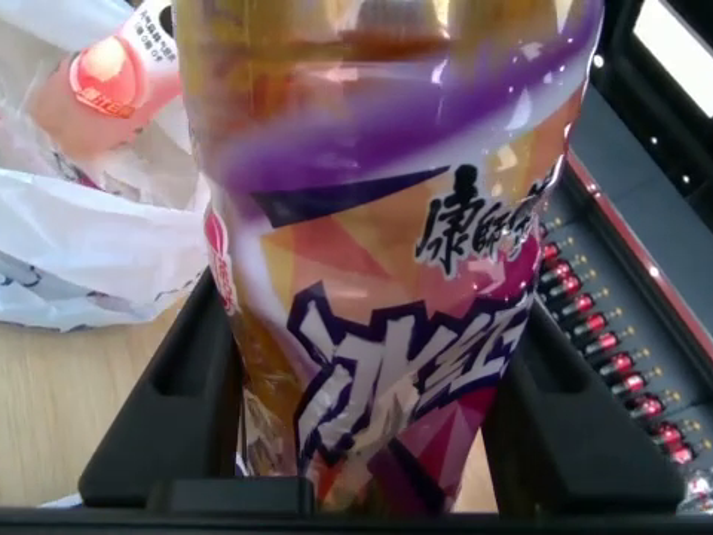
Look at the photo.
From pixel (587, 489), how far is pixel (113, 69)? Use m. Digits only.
0.324
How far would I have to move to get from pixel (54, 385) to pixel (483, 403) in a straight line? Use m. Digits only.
0.211
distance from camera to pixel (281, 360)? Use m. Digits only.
0.078
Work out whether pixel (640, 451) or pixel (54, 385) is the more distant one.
pixel (54, 385)
